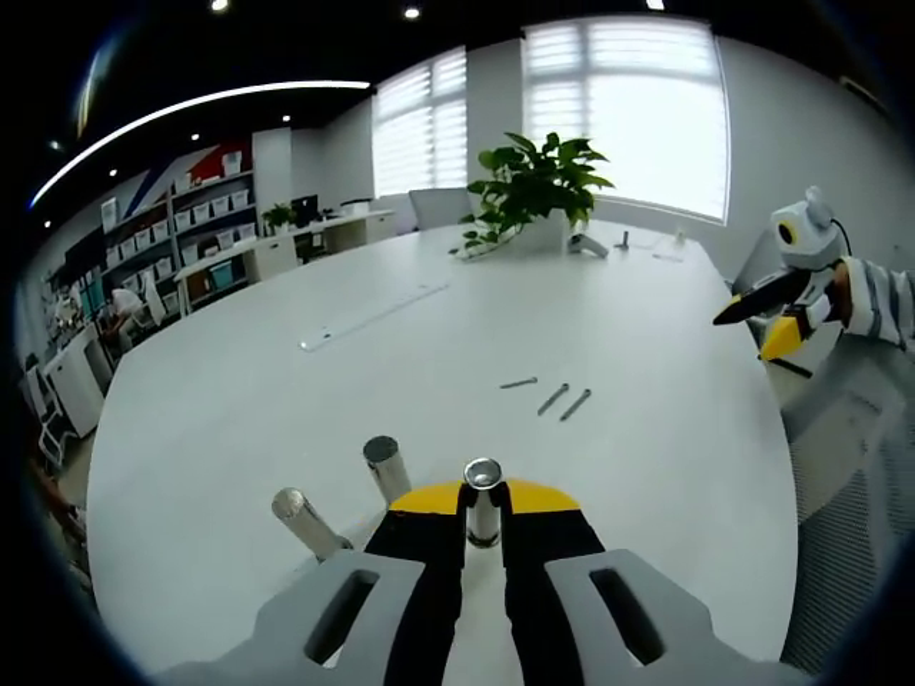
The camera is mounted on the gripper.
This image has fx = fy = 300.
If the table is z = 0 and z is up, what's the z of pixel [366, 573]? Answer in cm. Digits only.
11.3

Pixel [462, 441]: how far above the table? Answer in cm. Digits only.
0.0

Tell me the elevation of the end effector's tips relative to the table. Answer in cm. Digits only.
7.4

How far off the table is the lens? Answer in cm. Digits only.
18.3

